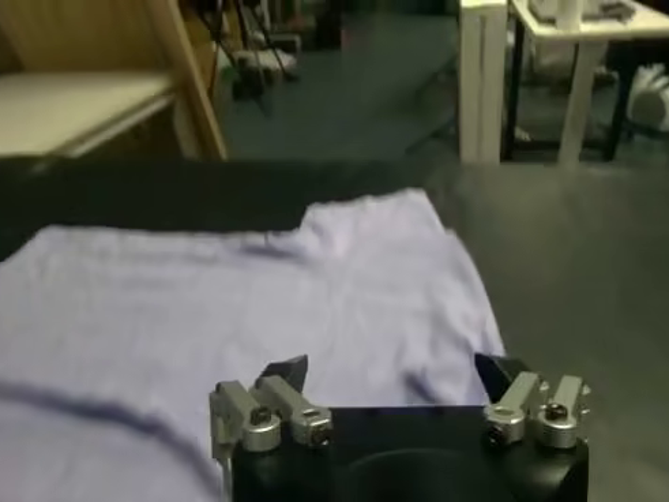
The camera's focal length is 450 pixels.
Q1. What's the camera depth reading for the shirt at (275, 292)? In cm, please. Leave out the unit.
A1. 44.7

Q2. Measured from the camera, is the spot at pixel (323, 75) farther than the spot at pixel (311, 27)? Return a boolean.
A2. False

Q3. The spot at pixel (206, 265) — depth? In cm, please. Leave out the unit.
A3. 49.9

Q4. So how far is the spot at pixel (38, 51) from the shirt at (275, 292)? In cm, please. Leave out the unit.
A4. 165.1

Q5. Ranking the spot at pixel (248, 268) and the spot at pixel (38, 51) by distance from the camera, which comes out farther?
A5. spot at pixel (38, 51)

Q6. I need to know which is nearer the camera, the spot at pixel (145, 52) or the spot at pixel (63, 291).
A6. spot at pixel (63, 291)

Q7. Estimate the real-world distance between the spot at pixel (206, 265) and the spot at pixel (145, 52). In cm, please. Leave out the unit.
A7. 136.2

